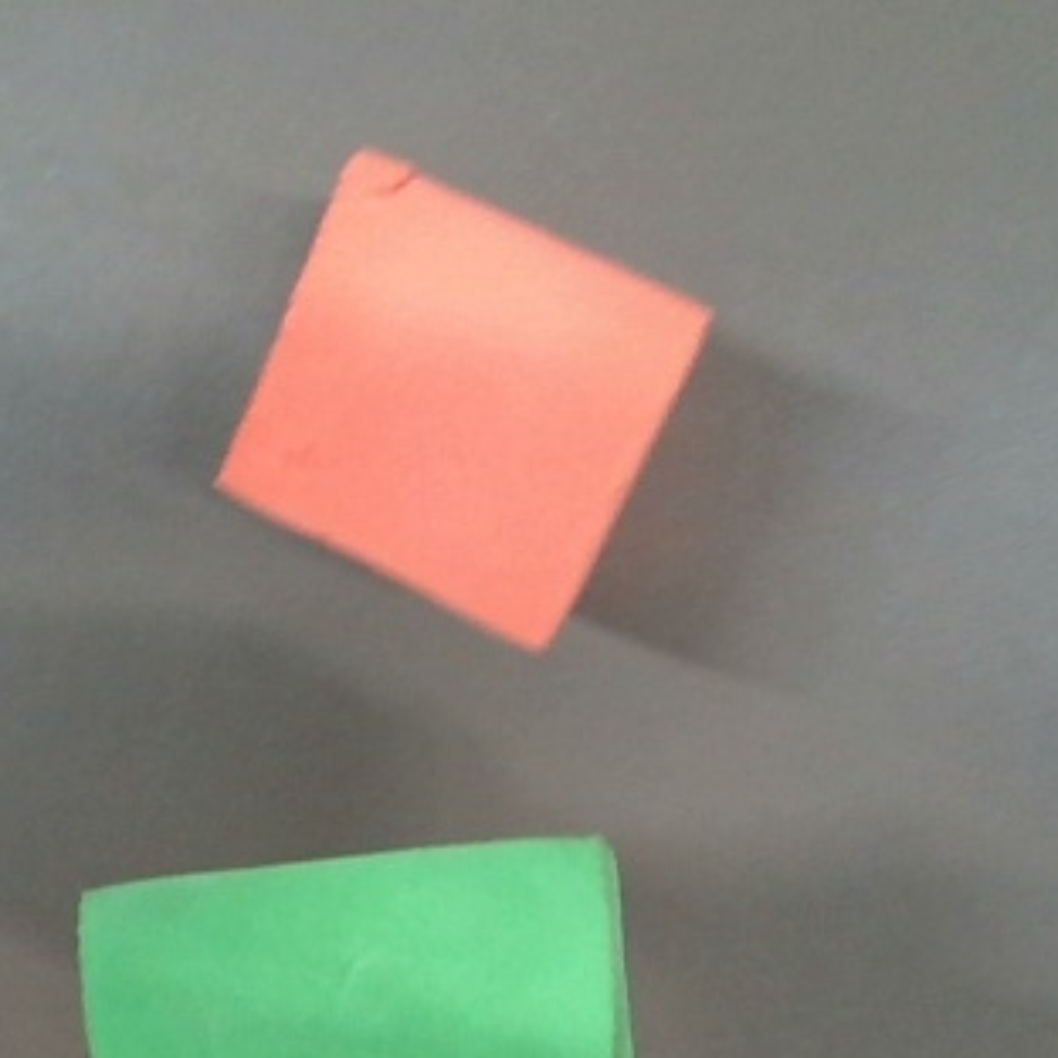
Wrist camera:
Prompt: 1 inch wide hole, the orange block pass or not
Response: no

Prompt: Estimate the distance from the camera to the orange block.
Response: 8.1 inches

